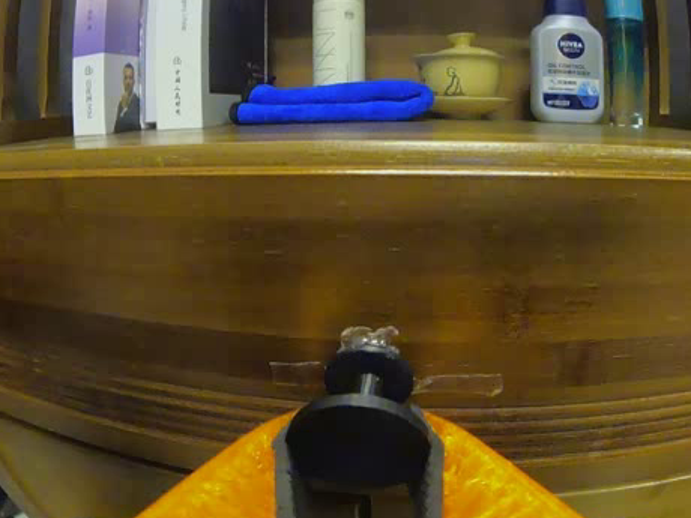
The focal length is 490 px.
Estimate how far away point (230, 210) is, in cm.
14.5
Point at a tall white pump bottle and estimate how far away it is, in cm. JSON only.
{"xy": [340, 12], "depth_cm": 36.1}
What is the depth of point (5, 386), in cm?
18.3
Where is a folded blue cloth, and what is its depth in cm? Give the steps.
Pixel: (334, 101)
Edge pixels: (234, 105), (432, 99)
Size in pixels = sqrt((432 - 234)**2 + (105 - 99)**2) = 198 px
Physical size ~ 13.7 cm
Depth = focal length * physical size / size in pixels = 490 * 13.7 / 198 = 33.9 cm
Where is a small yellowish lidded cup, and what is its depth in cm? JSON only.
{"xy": [460, 72], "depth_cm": 37.5}
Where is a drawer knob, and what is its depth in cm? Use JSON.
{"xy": [361, 422], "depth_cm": 11.5}
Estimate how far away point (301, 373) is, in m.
0.154
